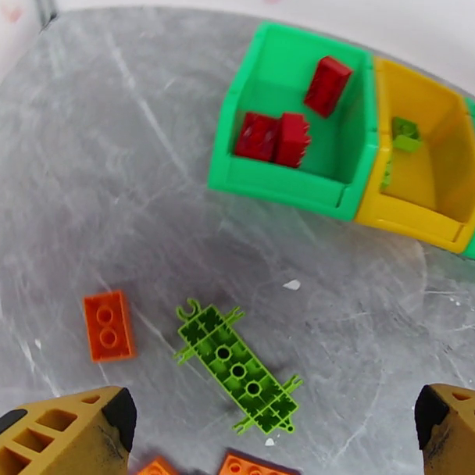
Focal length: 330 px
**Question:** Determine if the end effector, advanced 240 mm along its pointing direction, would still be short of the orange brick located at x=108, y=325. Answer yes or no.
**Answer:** no

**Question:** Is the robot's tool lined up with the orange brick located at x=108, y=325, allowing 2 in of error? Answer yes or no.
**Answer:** no

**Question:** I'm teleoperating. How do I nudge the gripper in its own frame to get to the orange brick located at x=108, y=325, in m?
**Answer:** Shift 0.120 m left, 0.058 m down and 0.098 m forward.

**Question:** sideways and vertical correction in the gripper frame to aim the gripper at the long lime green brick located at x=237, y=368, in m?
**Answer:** It's 0.029 m left and 0.089 m down.

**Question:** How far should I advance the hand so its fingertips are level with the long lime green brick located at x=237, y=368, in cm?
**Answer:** I'd say 9.5 cm.

